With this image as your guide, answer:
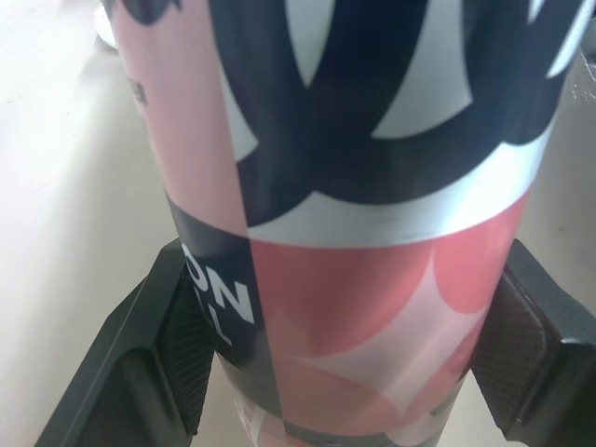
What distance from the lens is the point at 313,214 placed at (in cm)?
4.7

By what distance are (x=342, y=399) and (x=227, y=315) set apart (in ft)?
0.074

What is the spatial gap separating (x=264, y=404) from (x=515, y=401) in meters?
0.043

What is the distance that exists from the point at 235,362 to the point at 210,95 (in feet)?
0.148

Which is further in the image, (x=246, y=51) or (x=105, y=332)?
(x=105, y=332)

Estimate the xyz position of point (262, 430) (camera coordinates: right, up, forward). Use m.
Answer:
(-0.008, -0.041, 0.072)

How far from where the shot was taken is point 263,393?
63 millimetres

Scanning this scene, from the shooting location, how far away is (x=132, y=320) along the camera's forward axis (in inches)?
2.28

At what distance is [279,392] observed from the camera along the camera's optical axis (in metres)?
0.060

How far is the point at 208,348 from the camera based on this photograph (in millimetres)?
71

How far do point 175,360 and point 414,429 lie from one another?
44mm

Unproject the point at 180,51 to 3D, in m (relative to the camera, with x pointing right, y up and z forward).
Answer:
(-0.014, 0.020, 0.042)

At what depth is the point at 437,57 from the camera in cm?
3.7

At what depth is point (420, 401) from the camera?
0.061 m

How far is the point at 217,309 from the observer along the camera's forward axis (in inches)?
2.32

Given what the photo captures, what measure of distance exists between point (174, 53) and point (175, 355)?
0.149ft

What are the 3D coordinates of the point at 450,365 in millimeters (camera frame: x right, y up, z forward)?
(25, -24, 61)

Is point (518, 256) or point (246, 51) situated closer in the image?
point (246, 51)

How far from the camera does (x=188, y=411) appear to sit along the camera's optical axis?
0.213 ft

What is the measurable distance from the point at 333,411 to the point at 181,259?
0.038 m
